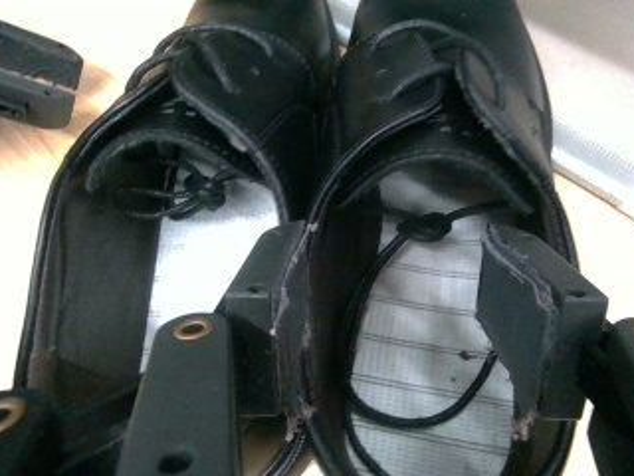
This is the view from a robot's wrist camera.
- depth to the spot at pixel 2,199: 10 inches
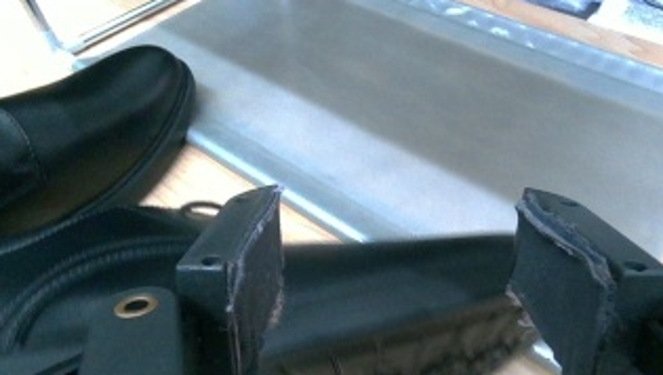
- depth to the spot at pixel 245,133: 13 inches
